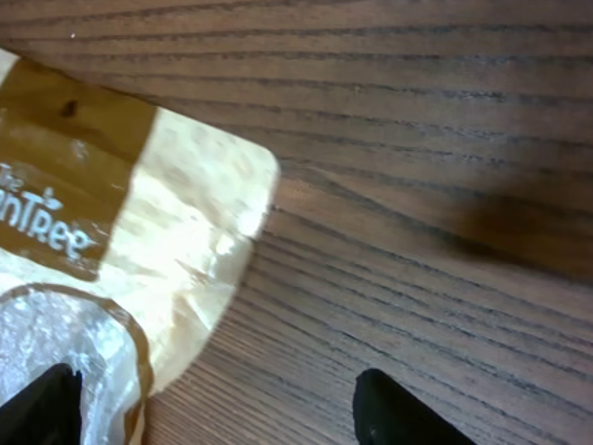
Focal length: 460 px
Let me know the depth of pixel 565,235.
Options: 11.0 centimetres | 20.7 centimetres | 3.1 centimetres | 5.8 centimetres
11.0 centimetres
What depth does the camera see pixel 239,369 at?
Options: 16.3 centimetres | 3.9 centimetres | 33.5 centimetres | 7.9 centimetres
16.3 centimetres
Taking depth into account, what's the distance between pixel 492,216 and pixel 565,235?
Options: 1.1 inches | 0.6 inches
0.6 inches
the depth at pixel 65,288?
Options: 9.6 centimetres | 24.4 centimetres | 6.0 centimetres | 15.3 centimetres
15.3 centimetres
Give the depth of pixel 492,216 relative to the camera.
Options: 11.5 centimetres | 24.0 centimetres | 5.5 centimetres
11.5 centimetres
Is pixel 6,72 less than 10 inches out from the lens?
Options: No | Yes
Yes
